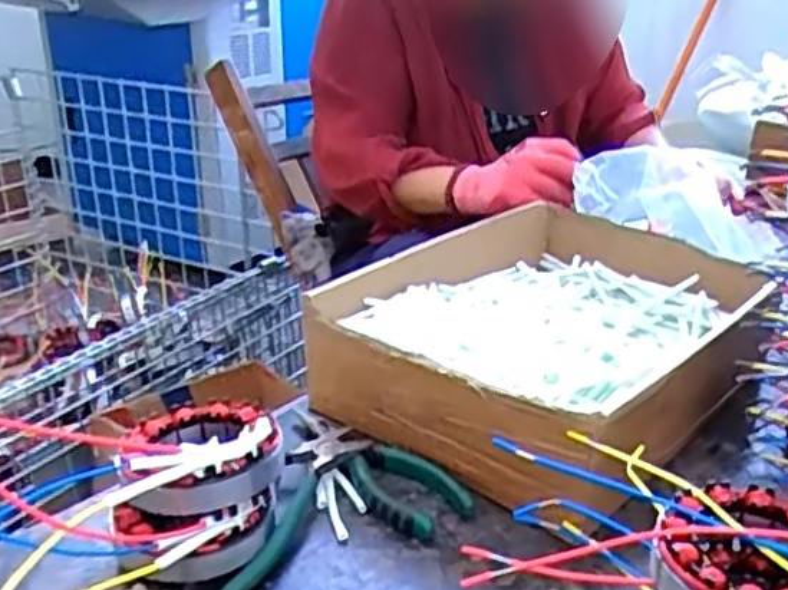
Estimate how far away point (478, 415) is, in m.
0.630
